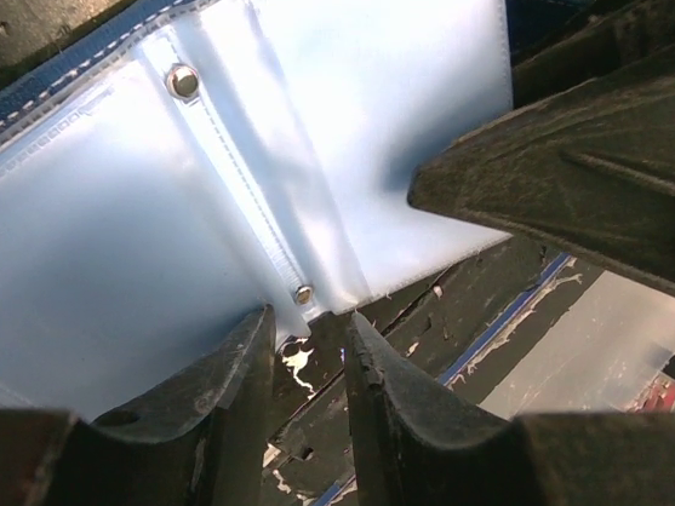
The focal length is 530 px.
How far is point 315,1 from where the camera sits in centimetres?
10.4

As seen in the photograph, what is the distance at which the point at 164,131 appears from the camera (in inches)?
4.04

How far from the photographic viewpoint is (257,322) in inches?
5.02

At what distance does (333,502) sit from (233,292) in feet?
0.497

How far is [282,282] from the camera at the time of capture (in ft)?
0.475

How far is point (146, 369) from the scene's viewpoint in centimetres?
13.1

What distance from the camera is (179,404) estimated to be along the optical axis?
0.078 metres

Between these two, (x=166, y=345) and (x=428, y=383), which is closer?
(x=428, y=383)

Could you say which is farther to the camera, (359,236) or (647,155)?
(359,236)

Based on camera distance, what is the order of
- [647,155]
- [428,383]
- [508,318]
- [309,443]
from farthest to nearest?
[508,318] > [309,443] > [647,155] > [428,383]

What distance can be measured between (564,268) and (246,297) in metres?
0.207

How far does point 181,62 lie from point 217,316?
6.5 centimetres

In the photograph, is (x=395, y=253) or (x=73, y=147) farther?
(x=395, y=253)

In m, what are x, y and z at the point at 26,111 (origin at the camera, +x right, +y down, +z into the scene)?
(-0.054, -0.024, 0.087)

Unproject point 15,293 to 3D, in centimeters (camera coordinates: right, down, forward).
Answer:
(-6.4, 0.8, 10.0)

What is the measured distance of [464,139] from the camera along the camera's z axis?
0.120 meters

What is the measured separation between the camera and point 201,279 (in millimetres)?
127

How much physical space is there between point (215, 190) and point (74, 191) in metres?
0.029

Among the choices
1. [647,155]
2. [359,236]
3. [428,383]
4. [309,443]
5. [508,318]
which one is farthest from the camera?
[508,318]

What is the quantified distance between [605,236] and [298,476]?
15.3 cm

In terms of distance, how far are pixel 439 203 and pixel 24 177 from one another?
0.087m

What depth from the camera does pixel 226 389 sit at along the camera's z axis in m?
0.086

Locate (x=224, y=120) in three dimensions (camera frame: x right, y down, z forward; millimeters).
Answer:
(-24, -28, 108)
